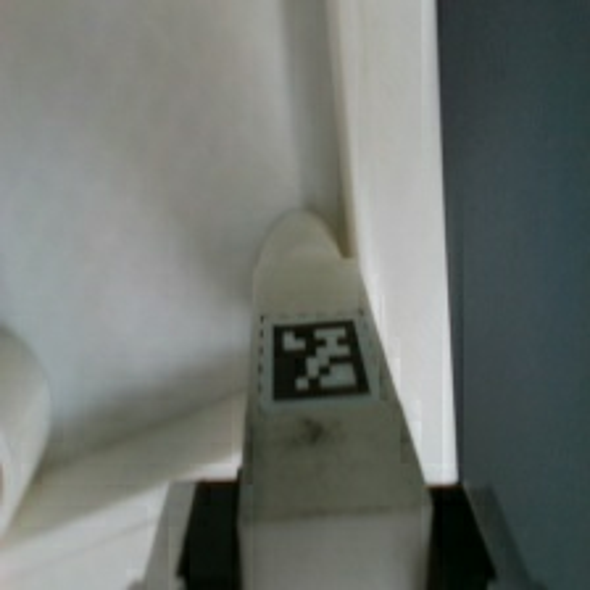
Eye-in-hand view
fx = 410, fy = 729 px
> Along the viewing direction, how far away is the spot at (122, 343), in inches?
I'd say 6.1 inches.
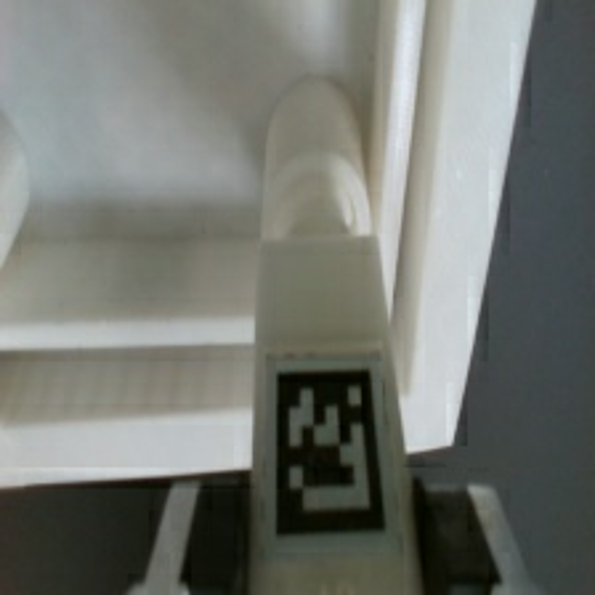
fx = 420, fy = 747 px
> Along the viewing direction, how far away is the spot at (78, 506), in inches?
I'd say 8.8 inches.
